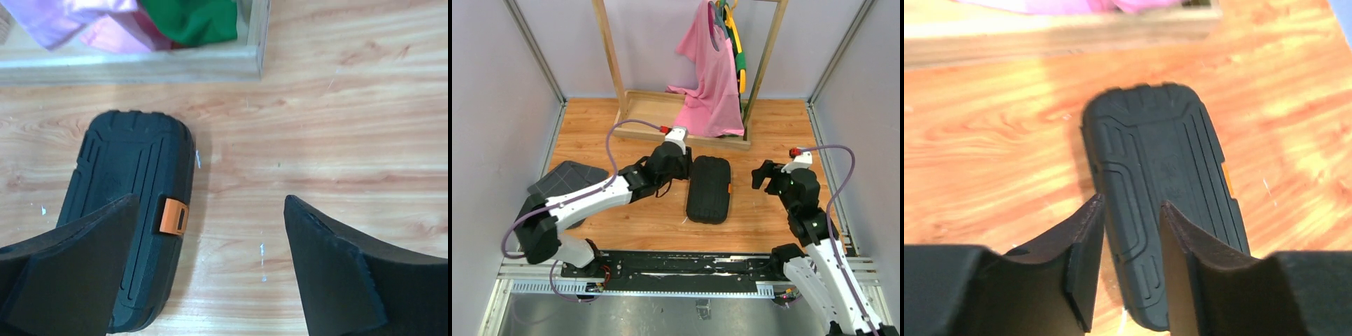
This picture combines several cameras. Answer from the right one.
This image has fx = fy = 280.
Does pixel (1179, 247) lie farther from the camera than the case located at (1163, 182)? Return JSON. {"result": false}
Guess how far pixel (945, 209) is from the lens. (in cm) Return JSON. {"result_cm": 28.5}
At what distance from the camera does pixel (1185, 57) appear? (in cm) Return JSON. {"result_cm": 39.3}
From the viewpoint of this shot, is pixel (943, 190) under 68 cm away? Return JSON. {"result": true}
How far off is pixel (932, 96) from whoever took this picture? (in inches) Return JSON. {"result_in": 11.9}
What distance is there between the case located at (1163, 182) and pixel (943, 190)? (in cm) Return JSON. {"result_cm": 23.0}
